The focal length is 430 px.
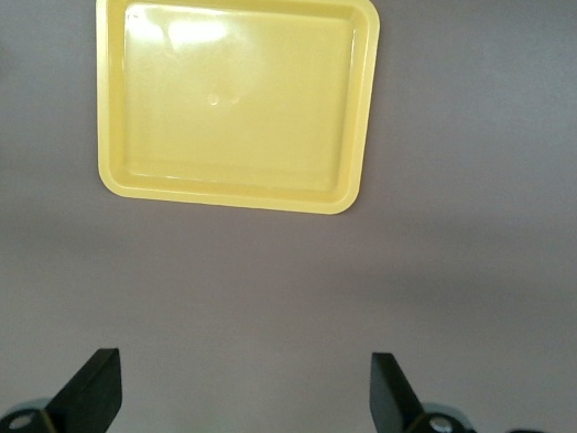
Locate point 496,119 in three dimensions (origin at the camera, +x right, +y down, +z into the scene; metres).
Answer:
(0.266, -0.125, 0.548)

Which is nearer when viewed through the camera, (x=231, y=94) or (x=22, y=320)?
(x=231, y=94)

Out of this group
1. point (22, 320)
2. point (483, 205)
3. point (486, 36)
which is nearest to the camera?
point (486, 36)

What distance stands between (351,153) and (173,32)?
27.0 centimetres

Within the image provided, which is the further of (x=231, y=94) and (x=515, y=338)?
(x=515, y=338)

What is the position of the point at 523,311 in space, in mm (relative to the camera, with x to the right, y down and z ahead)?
(334, 135, 615)

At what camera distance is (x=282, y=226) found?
1.915ft

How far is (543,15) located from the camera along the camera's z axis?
0.516m

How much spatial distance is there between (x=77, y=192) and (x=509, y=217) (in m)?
0.587

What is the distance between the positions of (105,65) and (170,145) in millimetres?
124

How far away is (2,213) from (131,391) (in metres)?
0.323

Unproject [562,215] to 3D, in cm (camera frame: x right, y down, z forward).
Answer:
(36.9, -0.2, 57.9)

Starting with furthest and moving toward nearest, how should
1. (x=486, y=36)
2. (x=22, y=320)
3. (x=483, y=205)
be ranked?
(x=22, y=320)
(x=483, y=205)
(x=486, y=36)

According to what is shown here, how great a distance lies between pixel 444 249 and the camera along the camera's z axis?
592 millimetres

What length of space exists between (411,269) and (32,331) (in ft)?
1.839

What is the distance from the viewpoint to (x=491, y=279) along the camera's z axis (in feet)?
1.976

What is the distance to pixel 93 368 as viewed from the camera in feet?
0.430

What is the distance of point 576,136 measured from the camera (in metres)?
0.553

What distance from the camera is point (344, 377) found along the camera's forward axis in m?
0.642

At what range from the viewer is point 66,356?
0.635 metres

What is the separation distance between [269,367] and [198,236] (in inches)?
8.84

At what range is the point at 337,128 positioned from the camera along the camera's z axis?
1.808ft

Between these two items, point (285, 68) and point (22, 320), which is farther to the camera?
point (22, 320)
